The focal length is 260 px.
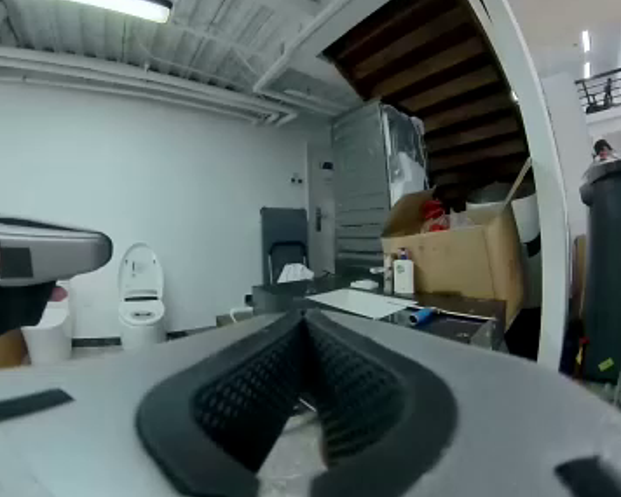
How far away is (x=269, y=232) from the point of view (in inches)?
116.71

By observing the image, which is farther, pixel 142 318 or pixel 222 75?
pixel 222 75

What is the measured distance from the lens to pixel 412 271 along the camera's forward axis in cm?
111.3

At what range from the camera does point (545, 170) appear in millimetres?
825

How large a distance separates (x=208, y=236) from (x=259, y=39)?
6.897ft

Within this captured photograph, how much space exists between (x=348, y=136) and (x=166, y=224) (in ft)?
6.567

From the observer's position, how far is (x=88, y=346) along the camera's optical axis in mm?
2063

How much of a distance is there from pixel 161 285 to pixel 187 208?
32.89 inches

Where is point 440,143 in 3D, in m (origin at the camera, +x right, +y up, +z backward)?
(1.395, 1.050, -2.457)

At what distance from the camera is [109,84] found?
73.92 inches

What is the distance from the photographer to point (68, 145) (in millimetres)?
1830

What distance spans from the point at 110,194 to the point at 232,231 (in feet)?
4.435

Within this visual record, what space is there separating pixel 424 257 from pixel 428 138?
206.7cm

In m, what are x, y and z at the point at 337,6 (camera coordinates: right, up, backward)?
(0.203, 1.623, -1.293)

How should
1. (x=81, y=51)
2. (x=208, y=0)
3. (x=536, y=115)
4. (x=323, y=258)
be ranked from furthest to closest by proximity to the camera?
(x=323, y=258)
(x=81, y=51)
(x=208, y=0)
(x=536, y=115)

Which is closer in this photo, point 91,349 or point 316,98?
point 91,349

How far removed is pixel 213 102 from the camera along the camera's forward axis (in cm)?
253.3

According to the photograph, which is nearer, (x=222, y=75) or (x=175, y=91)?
(x=175, y=91)

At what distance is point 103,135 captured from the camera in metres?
2.028

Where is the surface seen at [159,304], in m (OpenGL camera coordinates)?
(-1.372, -0.564, -2.269)

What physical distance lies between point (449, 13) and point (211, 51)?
217.8cm

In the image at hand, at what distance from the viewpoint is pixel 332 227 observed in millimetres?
3824

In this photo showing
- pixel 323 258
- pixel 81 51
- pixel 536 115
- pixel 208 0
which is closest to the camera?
pixel 536 115
